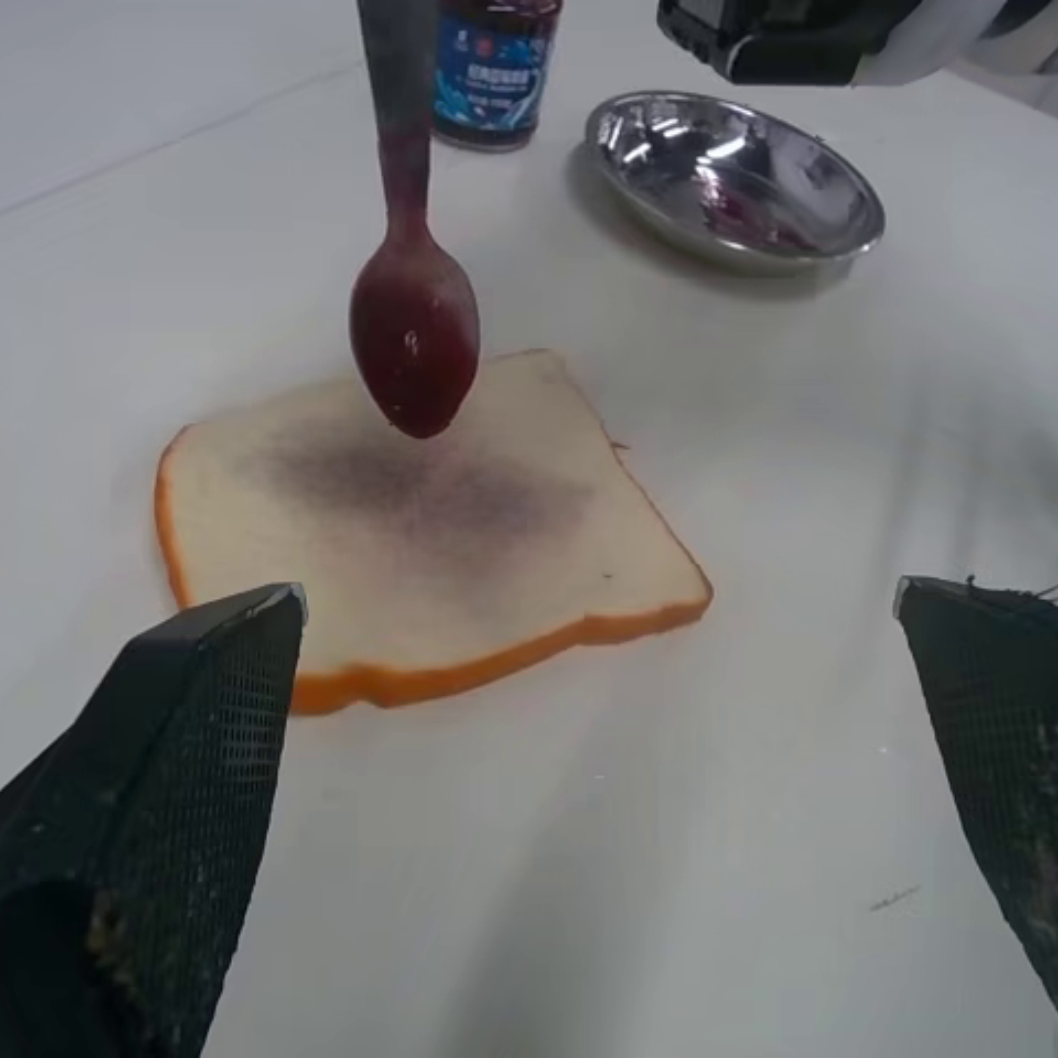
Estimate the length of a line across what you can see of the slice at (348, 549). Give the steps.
Real size ≈ 13.1 cm
Opposite edges: (178, 600), (622, 467)
Size in the image = √((622 − 178)² + (600 − 467)²) = 463 px
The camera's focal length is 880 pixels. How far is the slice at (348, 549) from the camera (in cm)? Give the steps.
Distance = focal length × real size / size in the image = 880 × 13.1 / 463 = 24.9 cm
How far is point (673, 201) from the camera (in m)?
0.404
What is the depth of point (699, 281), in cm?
36.7
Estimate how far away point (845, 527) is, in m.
0.288
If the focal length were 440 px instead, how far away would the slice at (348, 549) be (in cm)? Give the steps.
Distance = focal length × real size / size in the image = 440 × 13.1 / 463 = 12.4 cm
